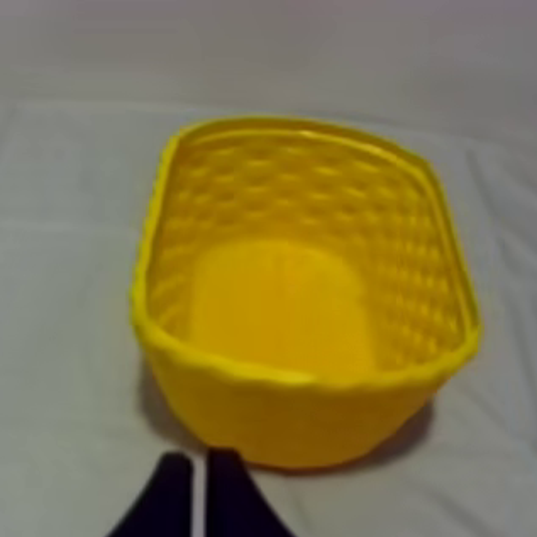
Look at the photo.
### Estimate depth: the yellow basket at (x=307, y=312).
about 46 cm

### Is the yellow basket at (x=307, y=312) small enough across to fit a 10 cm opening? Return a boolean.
false

